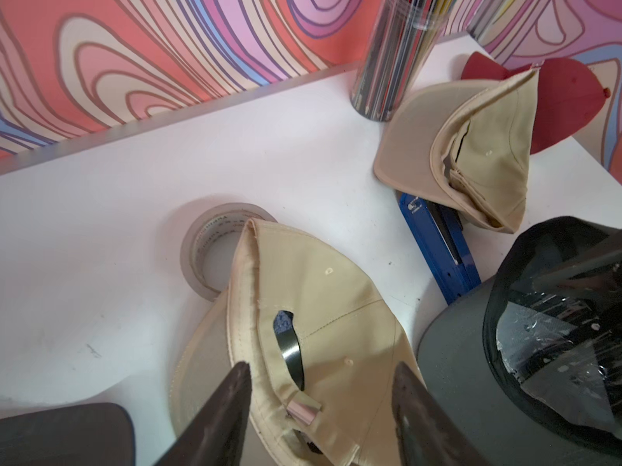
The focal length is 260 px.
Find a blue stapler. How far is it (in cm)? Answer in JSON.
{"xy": [432, 220], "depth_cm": 33.3}
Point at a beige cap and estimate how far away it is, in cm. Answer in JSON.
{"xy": [453, 156], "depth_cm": 34.3}
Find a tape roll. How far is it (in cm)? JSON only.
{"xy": [222, 220], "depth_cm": 27.1}
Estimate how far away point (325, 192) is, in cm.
35.3
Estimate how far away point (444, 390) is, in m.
0.274
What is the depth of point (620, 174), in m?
0.531
